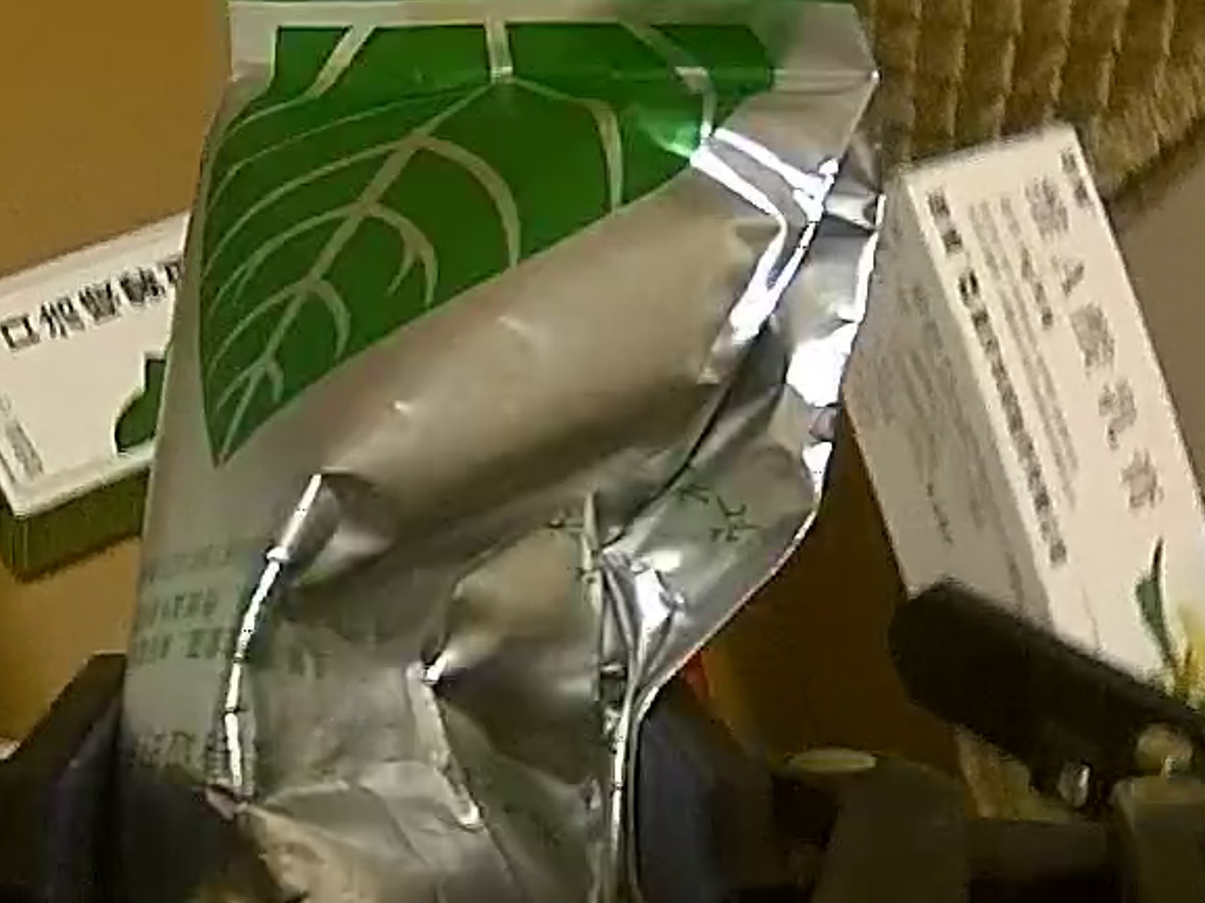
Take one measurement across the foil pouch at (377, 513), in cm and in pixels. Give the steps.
Actual span ≈ 5.5 cm
Edges: (150, 480), (771, 571)
Span in pixels = √((771 − 150)² + (571 − 480)²) = 628 px
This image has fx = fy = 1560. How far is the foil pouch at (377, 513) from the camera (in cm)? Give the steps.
Depth = focal length × actual span ÷ span in pixels = 1560 × 5.5 ÷ 628 = 13.7 cm
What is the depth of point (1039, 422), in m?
0.192
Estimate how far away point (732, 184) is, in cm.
13.4
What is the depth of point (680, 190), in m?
0.133
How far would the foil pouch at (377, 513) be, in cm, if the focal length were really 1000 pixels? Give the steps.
Depth = focal length × actual span ÷ span in pixels = 1000 × 5.5 ÷ 628 = 8.8 cm
